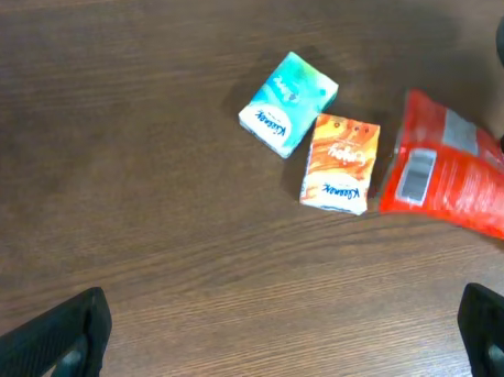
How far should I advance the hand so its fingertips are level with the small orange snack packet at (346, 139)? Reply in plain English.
Around 206 millimeters forward.
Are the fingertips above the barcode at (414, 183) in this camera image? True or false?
False.
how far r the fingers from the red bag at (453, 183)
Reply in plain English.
233 millimeters in a straight line.
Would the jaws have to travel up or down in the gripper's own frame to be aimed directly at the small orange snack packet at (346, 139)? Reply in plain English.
Move the gripper down.
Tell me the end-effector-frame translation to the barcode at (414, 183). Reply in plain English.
You'd move 103 millimeters right, 56 millimeters down and 186 millimeters forward.
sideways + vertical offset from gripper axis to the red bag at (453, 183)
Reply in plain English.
It's 133 millimeters right and 55 millimeters down.
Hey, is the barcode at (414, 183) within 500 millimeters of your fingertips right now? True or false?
True
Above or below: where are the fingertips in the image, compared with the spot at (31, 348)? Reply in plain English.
In the image, the fingertips are above the spot at (31, 348).
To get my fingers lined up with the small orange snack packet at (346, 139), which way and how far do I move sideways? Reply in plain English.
It comes to 49 millimeters right.
